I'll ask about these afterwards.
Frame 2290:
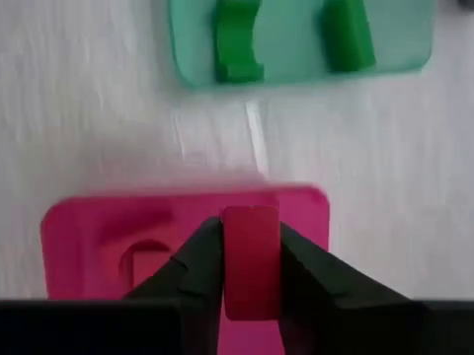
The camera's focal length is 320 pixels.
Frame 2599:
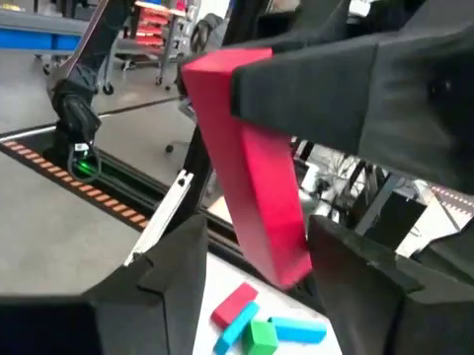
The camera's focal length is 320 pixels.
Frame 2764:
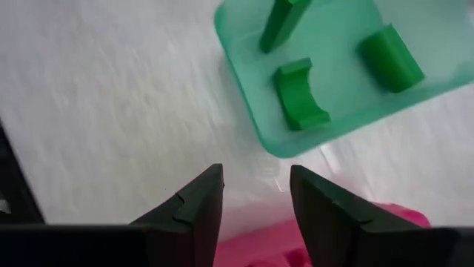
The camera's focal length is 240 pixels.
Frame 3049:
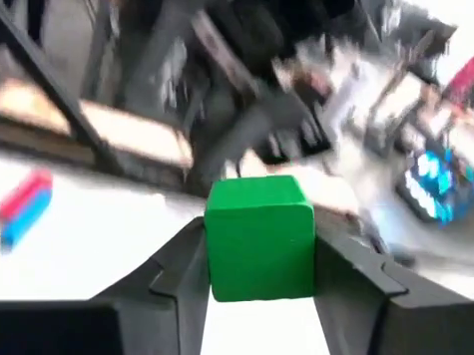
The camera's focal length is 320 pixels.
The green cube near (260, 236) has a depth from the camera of 89 mm.
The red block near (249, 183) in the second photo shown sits 95 mm from the camera.
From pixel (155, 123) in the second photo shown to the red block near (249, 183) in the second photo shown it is 3419 mm.
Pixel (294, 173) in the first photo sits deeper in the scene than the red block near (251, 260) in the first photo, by 211 mm.
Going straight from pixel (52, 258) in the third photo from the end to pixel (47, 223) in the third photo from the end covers 238 mm.
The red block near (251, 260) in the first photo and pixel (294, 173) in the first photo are 218 mm apart.
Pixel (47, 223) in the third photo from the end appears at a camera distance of 1465 mm.
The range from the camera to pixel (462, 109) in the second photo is 88 mm.
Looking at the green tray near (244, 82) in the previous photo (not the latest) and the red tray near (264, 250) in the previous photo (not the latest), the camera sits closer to the red tray.
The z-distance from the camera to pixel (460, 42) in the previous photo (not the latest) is 257 mm.
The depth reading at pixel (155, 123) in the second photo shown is 3351 mm.
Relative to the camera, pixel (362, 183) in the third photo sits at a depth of 249 mm.
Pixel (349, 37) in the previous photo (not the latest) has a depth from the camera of 252 mm.
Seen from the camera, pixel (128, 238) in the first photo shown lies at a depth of 242 mm.
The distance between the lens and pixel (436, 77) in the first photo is 327 mm.
